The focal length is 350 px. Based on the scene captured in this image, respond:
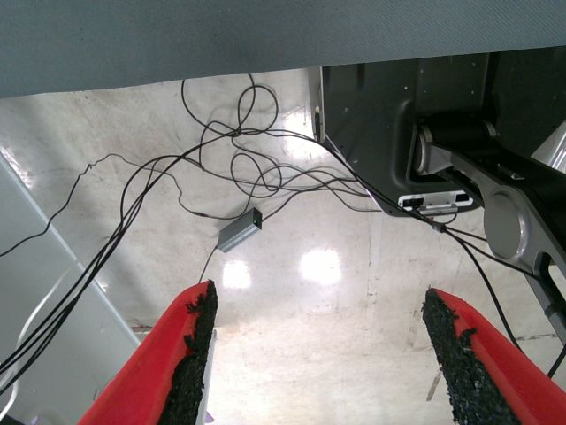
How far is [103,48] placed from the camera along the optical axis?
17.1 cm

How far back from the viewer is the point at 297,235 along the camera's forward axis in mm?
1503

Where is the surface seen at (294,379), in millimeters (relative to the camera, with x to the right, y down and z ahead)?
(43, 1178, 2469)

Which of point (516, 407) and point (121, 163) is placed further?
point (121, 163)

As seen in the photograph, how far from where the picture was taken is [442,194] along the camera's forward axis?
0.95 meters

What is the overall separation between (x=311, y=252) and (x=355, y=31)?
143.5 centimetres

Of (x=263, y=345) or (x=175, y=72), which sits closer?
(x=175, y=72)

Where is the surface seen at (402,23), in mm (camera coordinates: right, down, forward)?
(56, -95, 169)

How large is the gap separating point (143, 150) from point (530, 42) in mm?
1205

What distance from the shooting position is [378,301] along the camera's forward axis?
184.8 centimetres

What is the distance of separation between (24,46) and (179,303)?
17.2 cm

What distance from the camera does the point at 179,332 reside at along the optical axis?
7.4cm

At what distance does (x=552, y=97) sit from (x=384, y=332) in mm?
1596

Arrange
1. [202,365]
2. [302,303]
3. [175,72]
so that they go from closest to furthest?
[202,365]
[175,72]
[302,303]

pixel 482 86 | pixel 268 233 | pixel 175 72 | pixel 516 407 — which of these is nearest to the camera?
pixel 516 407

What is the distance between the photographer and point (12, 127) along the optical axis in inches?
44.42

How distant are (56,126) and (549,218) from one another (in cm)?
134.0

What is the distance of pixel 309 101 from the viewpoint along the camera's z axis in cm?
106.6

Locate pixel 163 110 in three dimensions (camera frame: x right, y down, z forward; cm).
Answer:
(-40.5, -34.0, 110.3)

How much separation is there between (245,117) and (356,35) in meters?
1.00

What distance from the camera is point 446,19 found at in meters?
0.17

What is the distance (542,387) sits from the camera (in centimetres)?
6.2

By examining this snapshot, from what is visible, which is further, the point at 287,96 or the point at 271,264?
the point at 271,264
